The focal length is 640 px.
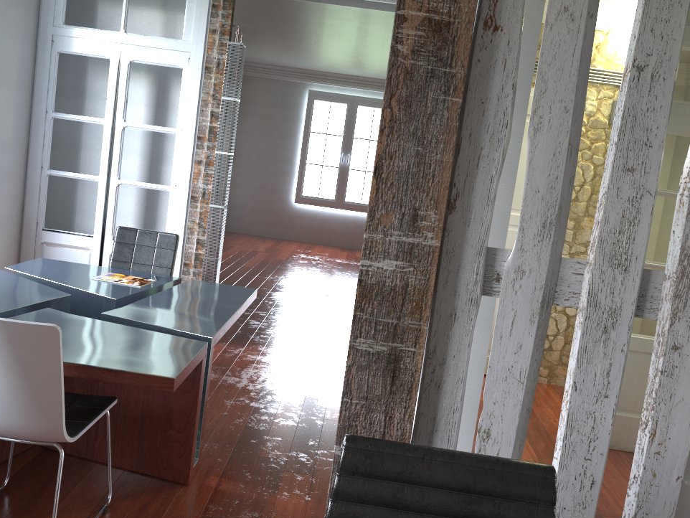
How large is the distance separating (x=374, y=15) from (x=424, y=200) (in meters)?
5.23

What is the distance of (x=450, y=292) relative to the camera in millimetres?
1529

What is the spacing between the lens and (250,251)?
9597mm

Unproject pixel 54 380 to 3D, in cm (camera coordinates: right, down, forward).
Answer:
(-95, 40, 209)

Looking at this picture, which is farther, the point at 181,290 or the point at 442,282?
the point at 181,290

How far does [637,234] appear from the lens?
4.90 feet

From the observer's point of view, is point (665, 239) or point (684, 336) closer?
point (684, 336)

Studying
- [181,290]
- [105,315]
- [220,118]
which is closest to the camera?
[105,315]

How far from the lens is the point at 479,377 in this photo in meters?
1.83

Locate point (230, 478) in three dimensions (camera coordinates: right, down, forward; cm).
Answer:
(-54, 103, 305)

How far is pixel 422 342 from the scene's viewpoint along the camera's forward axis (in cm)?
151

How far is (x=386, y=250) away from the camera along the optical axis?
1480 millimetres

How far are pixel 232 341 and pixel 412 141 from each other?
3953 millimetres

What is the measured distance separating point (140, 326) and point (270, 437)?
0.99 metres

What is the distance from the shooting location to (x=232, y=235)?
1098cm

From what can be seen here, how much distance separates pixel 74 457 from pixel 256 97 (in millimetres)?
8843

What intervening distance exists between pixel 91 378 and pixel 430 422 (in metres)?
1.45

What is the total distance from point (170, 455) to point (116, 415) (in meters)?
0.32

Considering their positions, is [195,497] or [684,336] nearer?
[684,336]

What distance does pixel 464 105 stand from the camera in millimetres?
1467

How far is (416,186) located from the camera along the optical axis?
146 cm

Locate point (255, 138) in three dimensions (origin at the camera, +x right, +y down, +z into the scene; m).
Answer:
(-1.58, -2.13, 11.14)

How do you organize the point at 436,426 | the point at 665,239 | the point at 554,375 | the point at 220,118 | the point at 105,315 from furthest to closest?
1. the point at 665,239
2. the point at 554,375
3. the point at 220,118
4. the point at 105,315
5. the point at 436,426
